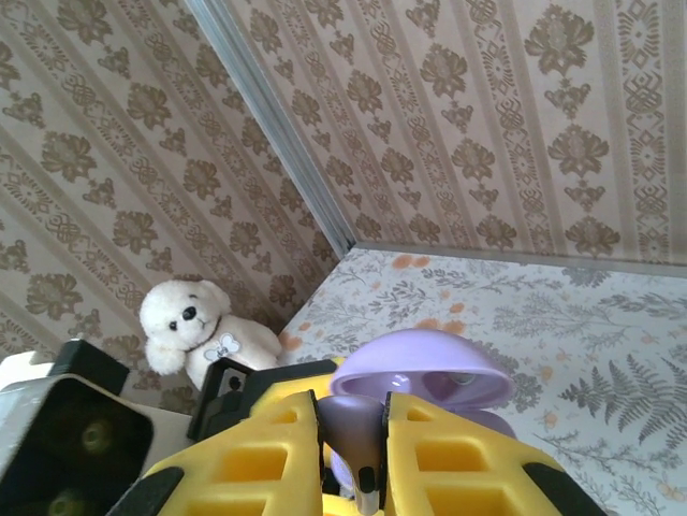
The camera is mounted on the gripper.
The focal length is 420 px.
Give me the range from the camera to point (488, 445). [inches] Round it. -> ~3 in
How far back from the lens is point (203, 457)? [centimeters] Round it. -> ~7 cm
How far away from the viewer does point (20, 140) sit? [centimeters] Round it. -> ~54 cm
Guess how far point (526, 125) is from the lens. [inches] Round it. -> ~21 in
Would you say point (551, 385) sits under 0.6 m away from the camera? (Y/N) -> Y
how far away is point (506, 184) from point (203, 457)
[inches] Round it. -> ~24 in
